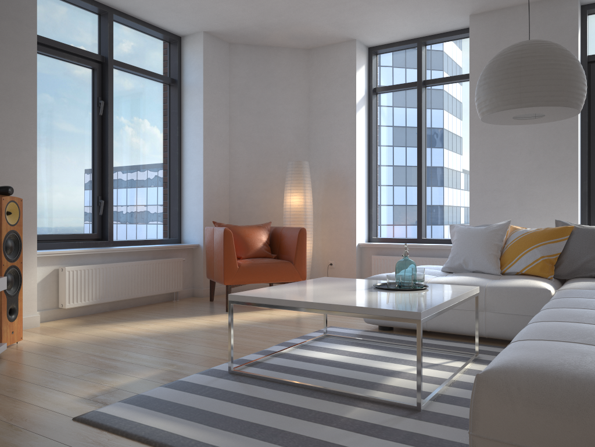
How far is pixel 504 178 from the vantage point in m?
5.19

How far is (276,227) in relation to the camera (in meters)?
5.68

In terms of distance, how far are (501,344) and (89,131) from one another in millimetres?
4176

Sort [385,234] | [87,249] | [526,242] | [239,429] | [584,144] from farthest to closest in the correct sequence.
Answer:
[385,234]
[584,144]
[87,249]
[526,242]
[239,429]

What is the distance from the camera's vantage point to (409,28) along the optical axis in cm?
572

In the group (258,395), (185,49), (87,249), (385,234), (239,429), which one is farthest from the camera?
(385,234)

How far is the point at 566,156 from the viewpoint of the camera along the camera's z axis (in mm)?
4893

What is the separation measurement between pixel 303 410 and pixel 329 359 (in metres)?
0.85

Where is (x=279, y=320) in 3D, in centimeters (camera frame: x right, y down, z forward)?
(-16, 83, 444)

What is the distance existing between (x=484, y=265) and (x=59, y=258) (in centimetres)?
358

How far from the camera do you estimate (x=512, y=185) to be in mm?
5146

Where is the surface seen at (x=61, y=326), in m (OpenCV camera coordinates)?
(-1.92, 0.83, 4.19)

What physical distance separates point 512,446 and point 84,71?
499 centimetres

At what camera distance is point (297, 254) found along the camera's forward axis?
514cm

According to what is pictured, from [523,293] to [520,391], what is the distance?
2177mm

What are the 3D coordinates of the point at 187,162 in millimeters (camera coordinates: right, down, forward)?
(-1262, -706, 5935)

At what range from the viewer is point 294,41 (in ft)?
20.2

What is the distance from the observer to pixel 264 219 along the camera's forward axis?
6.29 meters

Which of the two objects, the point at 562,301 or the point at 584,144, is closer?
the point at 562,301

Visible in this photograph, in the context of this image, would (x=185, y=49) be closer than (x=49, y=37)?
No

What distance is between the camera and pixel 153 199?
5803mm

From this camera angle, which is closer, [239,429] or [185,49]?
[239,429]

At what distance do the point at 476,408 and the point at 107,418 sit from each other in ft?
4.99
